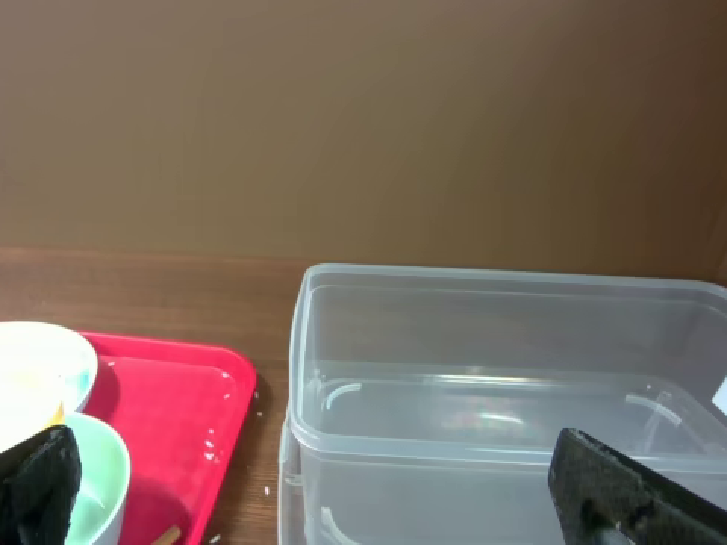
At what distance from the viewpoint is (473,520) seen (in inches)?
11.36

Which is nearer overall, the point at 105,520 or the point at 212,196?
the point at 105,520

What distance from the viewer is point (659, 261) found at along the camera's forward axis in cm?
63.8

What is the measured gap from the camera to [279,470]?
32.0 centimetres

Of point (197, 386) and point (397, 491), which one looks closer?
point (397, 491)

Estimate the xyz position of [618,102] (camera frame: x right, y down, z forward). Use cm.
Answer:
(27.0, -18.2, 55.0)

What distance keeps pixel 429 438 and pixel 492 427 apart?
5.2 centimetres

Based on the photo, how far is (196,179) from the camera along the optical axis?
1.884 feet

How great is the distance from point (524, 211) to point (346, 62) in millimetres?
270

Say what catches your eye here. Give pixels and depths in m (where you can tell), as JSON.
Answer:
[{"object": "clear tub", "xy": [517, 395]}, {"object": "saucer", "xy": [100, 456], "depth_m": 0.267}, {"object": "red tray", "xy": [185, 395], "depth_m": 0.373}]

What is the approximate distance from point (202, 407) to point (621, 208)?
0.519m

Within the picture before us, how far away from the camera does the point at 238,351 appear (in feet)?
1.434

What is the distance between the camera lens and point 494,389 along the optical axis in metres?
0.416

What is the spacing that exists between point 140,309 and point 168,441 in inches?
7.81

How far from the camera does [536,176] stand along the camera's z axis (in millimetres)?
586

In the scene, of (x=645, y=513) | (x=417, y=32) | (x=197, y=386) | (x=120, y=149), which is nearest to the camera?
(x=645, y=513)

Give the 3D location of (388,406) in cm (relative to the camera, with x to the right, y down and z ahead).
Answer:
(1.8, 10.4, 38.5)

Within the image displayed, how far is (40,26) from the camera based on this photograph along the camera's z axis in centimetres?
49.1
